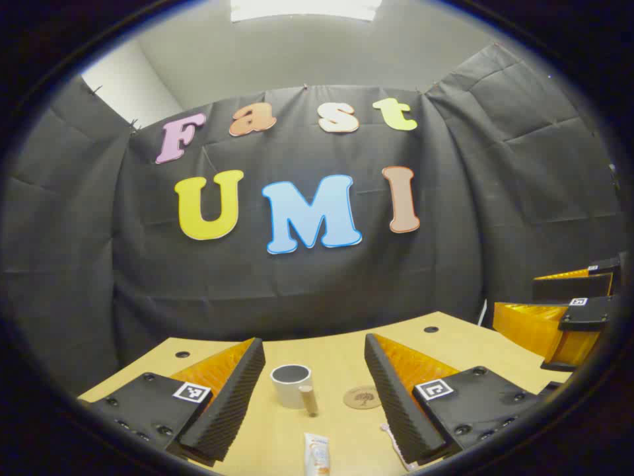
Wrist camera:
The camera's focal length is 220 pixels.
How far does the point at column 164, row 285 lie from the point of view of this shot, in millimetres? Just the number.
713
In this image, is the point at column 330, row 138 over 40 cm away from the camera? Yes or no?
yes
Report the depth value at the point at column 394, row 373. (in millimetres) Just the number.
79
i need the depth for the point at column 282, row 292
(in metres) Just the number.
0.748
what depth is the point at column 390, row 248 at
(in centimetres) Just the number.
78.9
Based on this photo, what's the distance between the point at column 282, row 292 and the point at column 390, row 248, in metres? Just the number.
0.453
